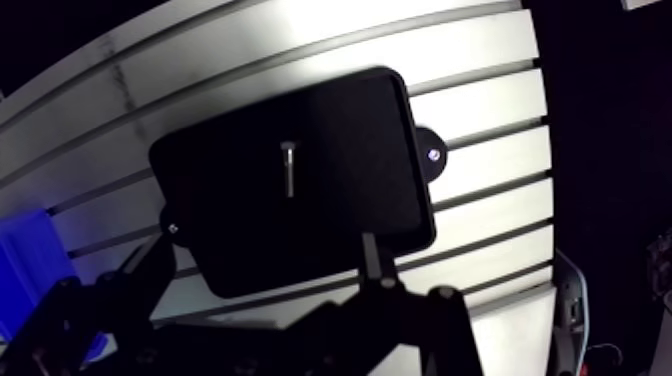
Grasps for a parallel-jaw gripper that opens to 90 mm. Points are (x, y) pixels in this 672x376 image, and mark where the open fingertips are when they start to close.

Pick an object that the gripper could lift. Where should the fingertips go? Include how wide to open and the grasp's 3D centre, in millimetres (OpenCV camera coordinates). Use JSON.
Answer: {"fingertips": [[255, 158], [321, 171]], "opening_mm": 51, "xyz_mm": [-33, -25, 286]}

